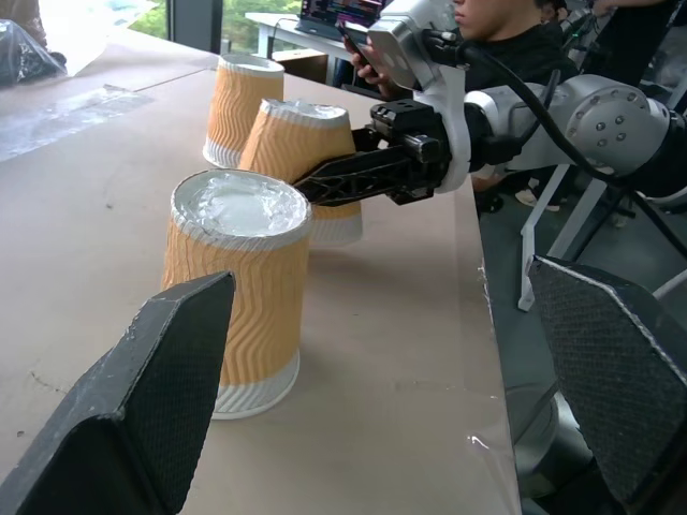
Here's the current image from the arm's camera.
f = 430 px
Estimate depth: the person near 503,44. Give it in centimeters. Roughly is fine.
90
Identify whichever of the spot at pixel 379,44 and the spot at pixel 22,48 lies farther from the camera.
spot at pixel 22,48
What's the as-the-crow-flies distance from the spot at pixel 252,422 to the person near 503,44? Give it in centimeters. Roughly is fine.
98
How far is the spot at pixel 252,422 from me, looking through this camera? Give it in centimeters. Roughly is fine.
18
How far does the spot at pixel 42,358 lie from the point of view of this shot? Give it in centimeters. Roughly is fine.
18
What's the length of the vector from the spot at pixel 379,44 to the spot at pixel 393,435? Give it in centimeters. Roughly is fine.
22
how far is the spot at pixel 42,358 from the spot at pixel 462,387 in real life
Give it in centimeters. Roughly is fine.
20
what's the real distance the spot at pixel 22,48 to the spot at pixel 87,221
Give it in centimeters. Roughly is fine.
29
